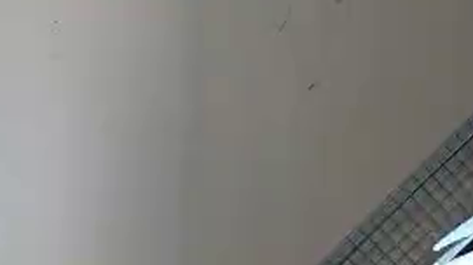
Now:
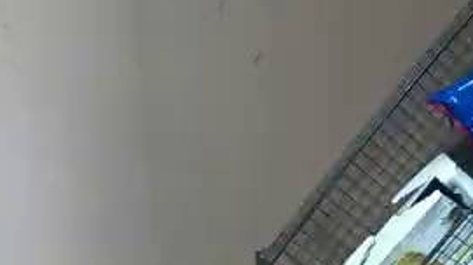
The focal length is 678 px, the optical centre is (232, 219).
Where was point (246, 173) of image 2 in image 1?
[287, 202]
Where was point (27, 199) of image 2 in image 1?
[55, 202]
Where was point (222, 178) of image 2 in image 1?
[261, 205]
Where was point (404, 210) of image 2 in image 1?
[446, 259]
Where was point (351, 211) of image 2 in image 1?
[390, 254]
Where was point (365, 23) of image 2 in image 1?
[429, 64]
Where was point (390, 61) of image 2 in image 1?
[449, 106]
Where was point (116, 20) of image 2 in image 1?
[172, 29]
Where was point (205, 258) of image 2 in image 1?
out of view
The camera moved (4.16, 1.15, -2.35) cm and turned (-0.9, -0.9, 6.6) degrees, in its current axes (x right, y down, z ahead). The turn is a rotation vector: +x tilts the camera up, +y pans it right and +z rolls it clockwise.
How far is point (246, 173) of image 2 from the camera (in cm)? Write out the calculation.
In image 1: (287, 202)
Lens distortion: small
Without the rotation = (287, 202) rotated by (0.9, 0.9, -6.6) degrees = (295, 184)
Disparity in x = 295 - 246 = 49 px
Pixels from centre = 295 - 232 = 63 px
Depth = (focal length * move right - pixels from centre * move ahead) / disparity = (678 * 4.16 - 63 * (-2.35)) / 49 = (2820.48 - (-148.05)) / 49 = 2968.53 / 49 = 60.6 cm
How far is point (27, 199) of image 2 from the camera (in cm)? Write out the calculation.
In image 1: (55, 202)
Lens distortion: small
Without the rotation = (55, 202) rotated by (0.9, 0.9, -6.6) degrees = (65, 211)
Disparity in x = 65 - 27 = 38 px
Pixels from centre = 65 - 232 = -167 px
Depth = (focal length * move right - pixels from centre * move ahead) / disparity = (678 * 4.16 - (-167) * (-2.35)) / 38 = (2820.48 - 392.45) / 38 = 2428.03 / 38 = 63.9 cm
